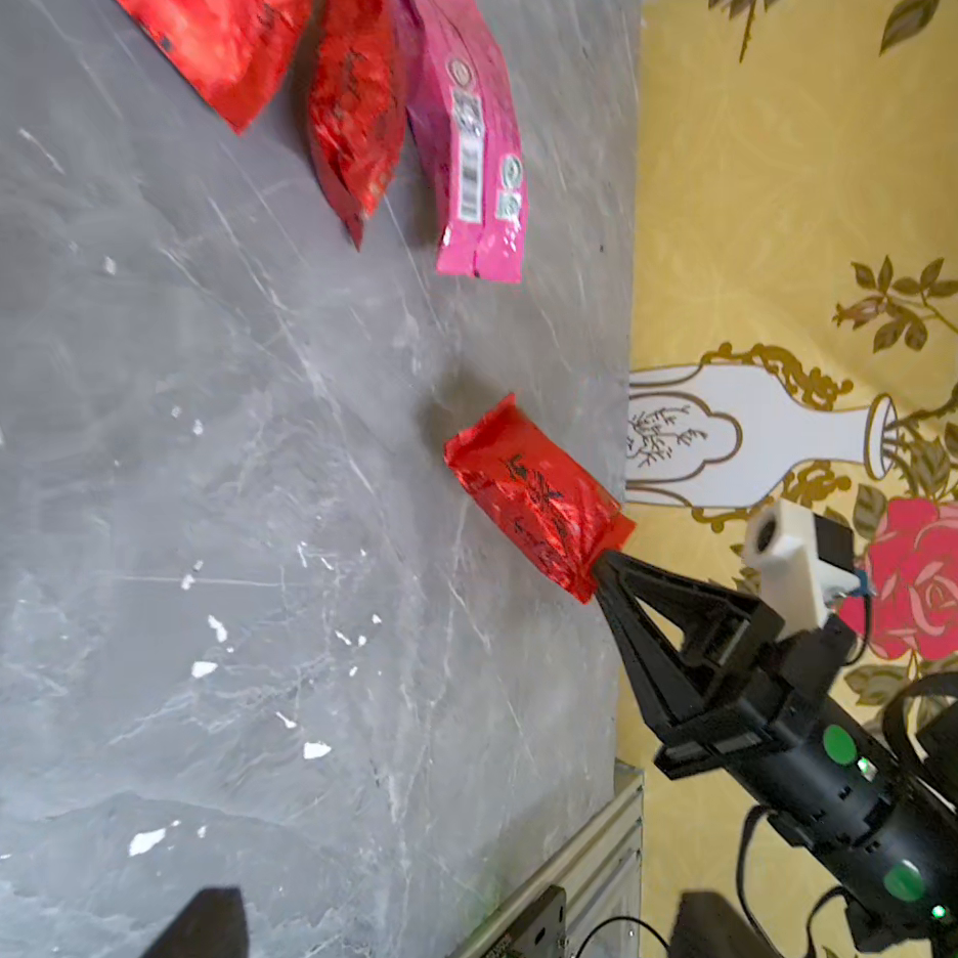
Give an estimate of the overall length of the red sachet near (520, 476). 8.5 cm
is the red sachet near (520, 476) thinner than 2 cm across nope
Depth reading at the pink tea bag near (459, 76)? 30.3 cm
